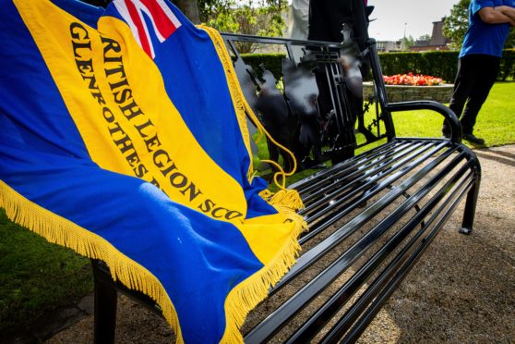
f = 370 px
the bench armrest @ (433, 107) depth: 173.8 cm.
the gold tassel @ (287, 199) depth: 118.4 cm.
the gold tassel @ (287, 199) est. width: 5.3 cm.
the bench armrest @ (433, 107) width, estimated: 4.0 cm.
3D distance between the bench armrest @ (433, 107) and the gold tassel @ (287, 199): 98.8 cm.
